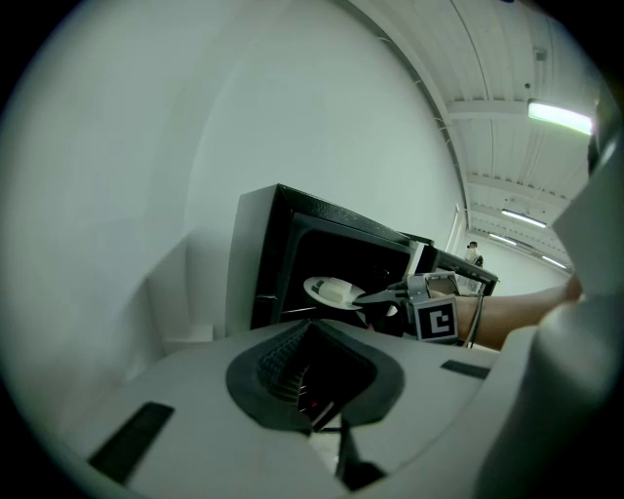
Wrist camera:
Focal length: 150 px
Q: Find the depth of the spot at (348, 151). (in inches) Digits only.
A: 26.5
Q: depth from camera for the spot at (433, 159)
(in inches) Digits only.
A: 43.4
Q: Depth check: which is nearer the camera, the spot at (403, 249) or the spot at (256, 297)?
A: spot at (256, 297)
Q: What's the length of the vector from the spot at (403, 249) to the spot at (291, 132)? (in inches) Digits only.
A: 24.1
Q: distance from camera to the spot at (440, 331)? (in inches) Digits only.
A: 5.2
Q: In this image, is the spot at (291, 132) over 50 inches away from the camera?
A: No
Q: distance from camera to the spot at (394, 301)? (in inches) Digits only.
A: 8.7
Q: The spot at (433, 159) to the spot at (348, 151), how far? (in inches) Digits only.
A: 47.0
